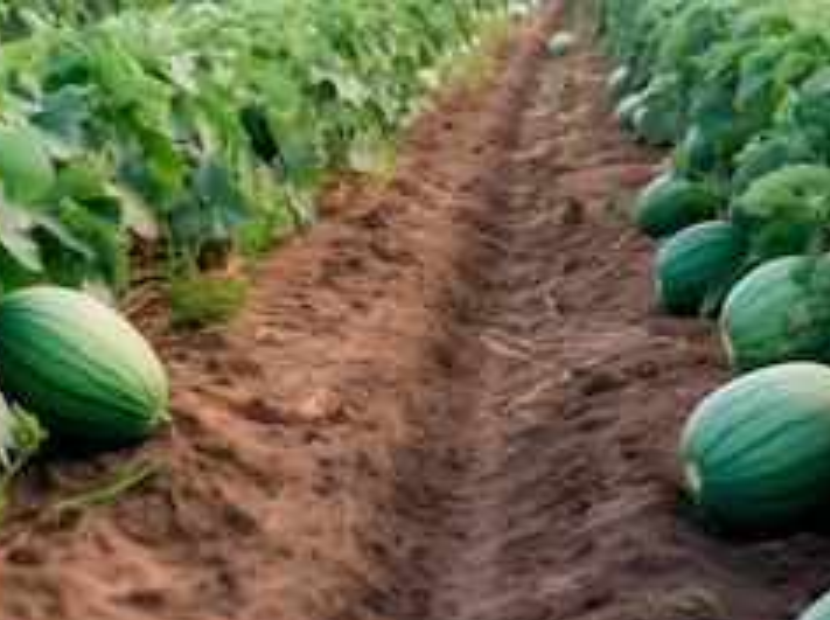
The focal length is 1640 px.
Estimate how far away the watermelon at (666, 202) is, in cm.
675.4
